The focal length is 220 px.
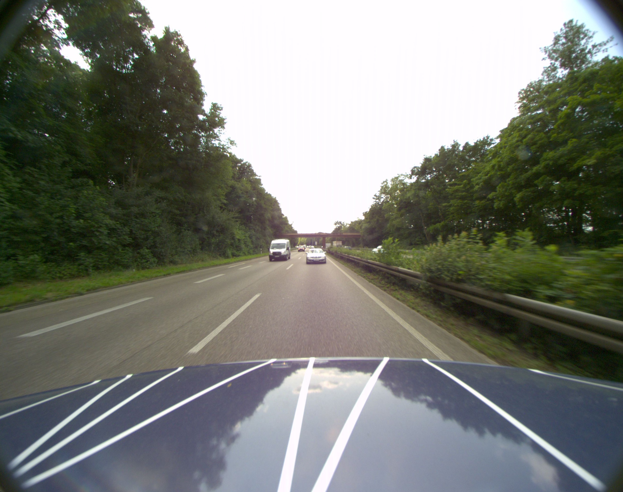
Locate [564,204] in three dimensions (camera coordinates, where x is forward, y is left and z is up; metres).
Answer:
(14.67, -16.89, 2.92)

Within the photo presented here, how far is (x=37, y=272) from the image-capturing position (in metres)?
8.74

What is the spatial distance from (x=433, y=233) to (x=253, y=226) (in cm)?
3539

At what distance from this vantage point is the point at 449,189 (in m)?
28.4

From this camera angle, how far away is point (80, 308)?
21.9 ft

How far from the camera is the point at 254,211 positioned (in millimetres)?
44783

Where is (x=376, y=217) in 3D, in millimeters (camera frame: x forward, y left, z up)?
(61655, -18129, 8845)

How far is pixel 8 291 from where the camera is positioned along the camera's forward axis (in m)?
7.88

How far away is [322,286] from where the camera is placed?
888 centimetres

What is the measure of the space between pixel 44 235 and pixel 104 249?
222cm

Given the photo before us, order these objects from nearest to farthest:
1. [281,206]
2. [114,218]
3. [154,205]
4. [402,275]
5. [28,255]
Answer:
[402,275] → [28,255] → [114,218] → [154,205] → [281,206]

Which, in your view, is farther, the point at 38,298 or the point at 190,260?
the point at 190,260

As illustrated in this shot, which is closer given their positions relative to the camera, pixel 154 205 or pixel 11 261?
pixel 11 261

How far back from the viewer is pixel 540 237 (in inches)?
759

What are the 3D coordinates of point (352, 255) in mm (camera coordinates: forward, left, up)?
(16144, -2937, -546)

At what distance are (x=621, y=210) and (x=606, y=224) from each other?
1167 millimetres

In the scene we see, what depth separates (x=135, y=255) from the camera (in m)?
13.5

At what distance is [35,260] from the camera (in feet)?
29.6

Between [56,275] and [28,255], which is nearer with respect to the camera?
[28,255]

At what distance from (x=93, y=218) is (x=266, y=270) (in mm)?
9553

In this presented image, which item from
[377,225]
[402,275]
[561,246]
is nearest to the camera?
[402,275]

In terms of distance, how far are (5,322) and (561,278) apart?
466 inches

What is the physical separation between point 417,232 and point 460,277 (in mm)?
45482
